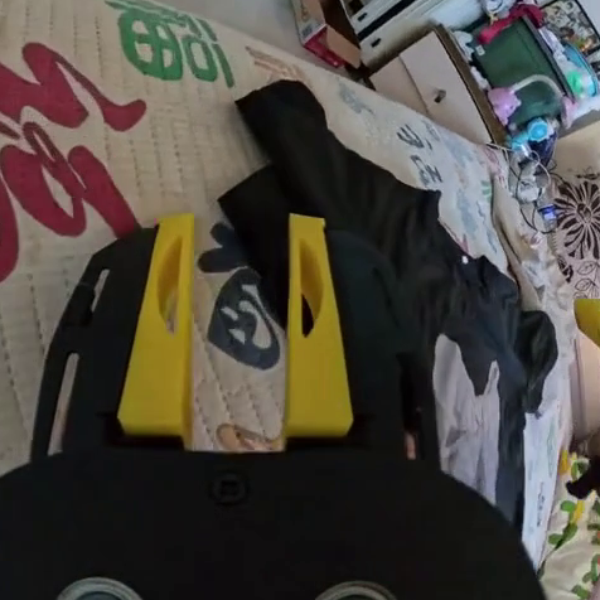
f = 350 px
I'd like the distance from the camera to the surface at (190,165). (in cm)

about 19.3 cm

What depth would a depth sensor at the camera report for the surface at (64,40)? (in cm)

about 13.8 cm

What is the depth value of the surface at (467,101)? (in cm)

about 111.4 cm

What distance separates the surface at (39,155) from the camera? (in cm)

about 12.6 cm

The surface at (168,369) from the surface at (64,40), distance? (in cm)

about 20.9 cm

